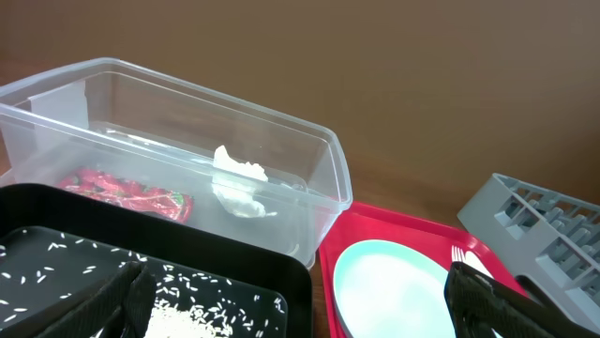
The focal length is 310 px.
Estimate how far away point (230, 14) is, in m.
0.514
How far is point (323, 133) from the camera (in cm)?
42.1
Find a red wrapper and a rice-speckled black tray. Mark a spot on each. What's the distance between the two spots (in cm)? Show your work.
Red wrapper: pixel (159, 202), depth: about 32.1 cm
Rice-speckled black tray: pixel (71, 236), depth: about 27.2 cm
Gap in the image plane: about 6.3 cm
Depth gap = 32.1 - 27.2 = 4.9 cm
Distance = sqrt(gap in the image plane^2 + depth gap^2) = sqrt(6.3^2 + 4.9^2) = 8.0 cm
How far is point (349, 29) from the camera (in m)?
0.529
